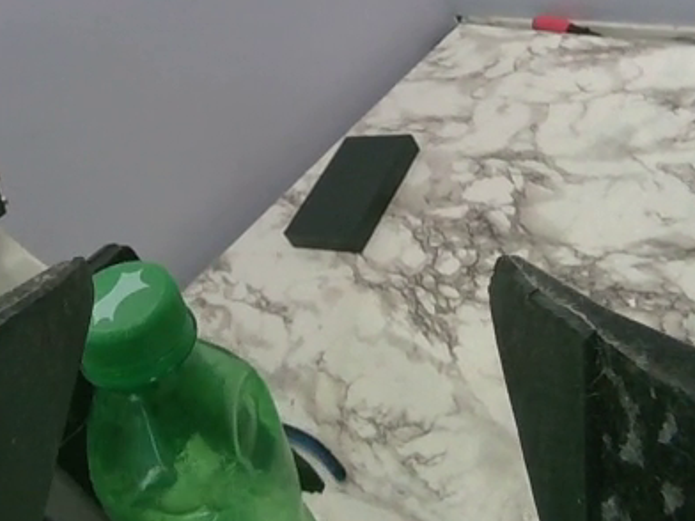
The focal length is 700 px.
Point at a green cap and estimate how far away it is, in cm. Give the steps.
Location: (142, 325)
Edges: (133, 387), (151, 265)
Apparent size = √((151 − 133)² + (387 − 265)²) = 123 px
Real size ≈ 3.2 cm
Distance = focal length × real size ÷ apparent size = 700 × 3.2 ÷ 123 = 18.2 cm
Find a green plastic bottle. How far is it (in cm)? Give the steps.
Location: (194, 479)
Edges: (90, 476), (274, 412)
Apparent size = √((274 − 90)² + (476 − 412)²) = 195 px
Real size ≈ 5.5 cm
Distance = focal length × real size ÷ apparent size = 700 × 5.5 ÷ 195 = 19.7 cm
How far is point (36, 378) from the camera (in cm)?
11.9
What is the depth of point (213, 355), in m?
0.20
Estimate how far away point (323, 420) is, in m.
0.60
